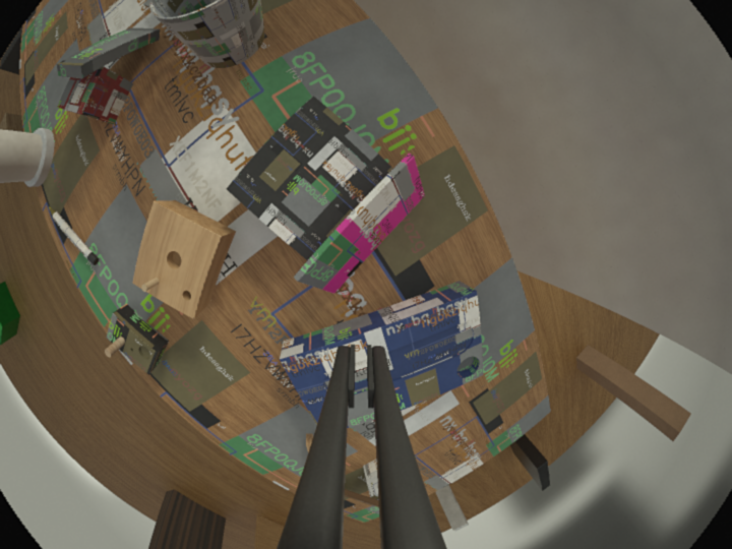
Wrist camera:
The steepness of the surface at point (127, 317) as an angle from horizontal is 89 deg.
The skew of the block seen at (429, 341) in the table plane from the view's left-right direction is 16 deg.
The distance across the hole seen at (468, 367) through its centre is 3.2 cm.
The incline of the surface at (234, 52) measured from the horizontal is 86 deg.
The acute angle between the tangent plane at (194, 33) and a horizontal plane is 87 deg.
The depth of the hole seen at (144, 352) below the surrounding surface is 0.5 cm.
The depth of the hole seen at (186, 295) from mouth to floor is 1.2 cm.
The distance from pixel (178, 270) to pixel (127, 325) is 12.2 cm.
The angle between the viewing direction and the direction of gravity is 18 deg.
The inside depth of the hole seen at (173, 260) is 1.2 cm.
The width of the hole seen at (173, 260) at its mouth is 1.7 cm.
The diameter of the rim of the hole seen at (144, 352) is 1.8 cm.
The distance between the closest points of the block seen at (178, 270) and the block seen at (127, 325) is 6.7 cm.
